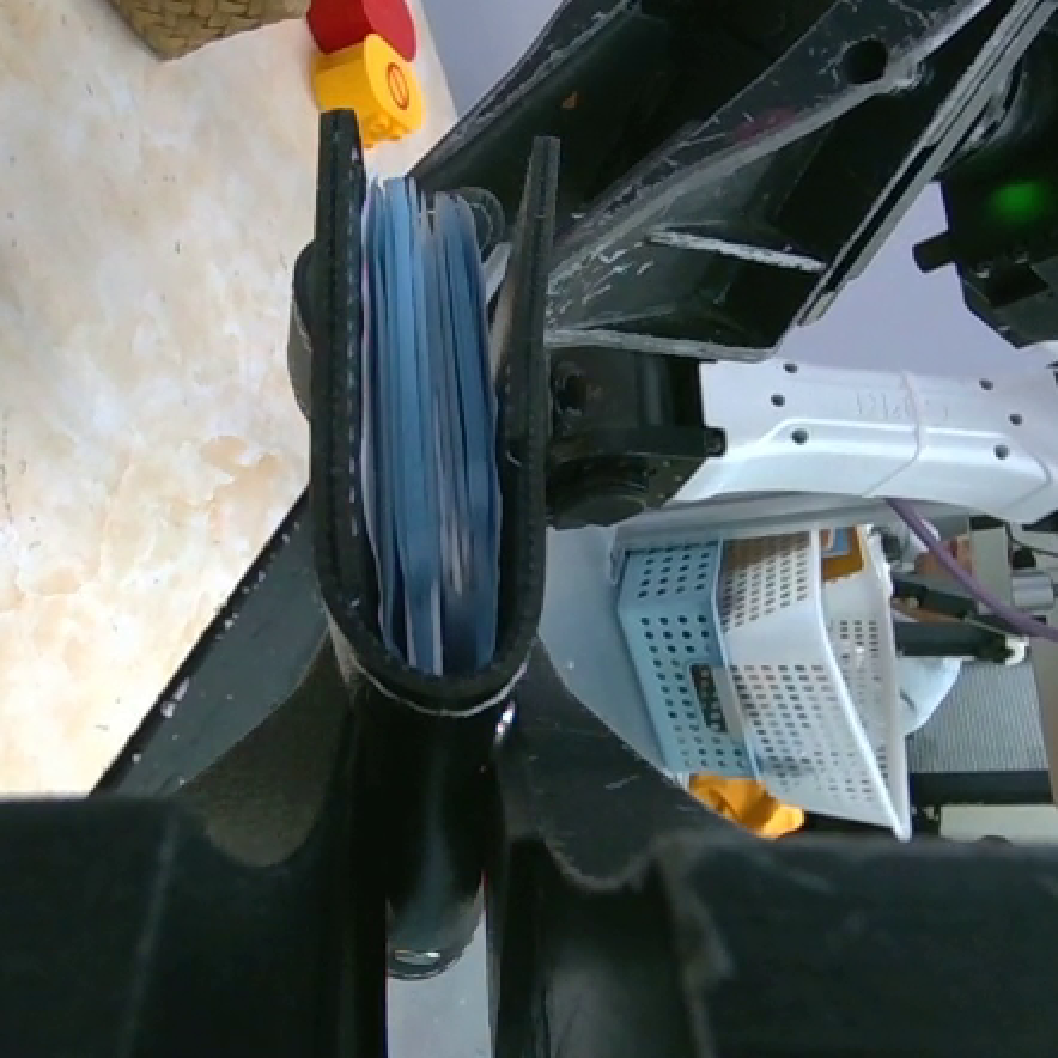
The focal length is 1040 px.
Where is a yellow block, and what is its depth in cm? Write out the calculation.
Location: (360, 75)
Edge pixels: (349, 49), (387, 139)
Size in the image = √((387 - 349)² + (139 - 49)²) = 98 px
Real size ≈ 4.6 cm
Distance from the camera = focal length · real size / size in the image = 1040 · 4.6 / 98 = 48.8 cm
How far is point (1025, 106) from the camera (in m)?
0.269
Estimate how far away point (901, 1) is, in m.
0.177
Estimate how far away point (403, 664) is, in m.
0.081
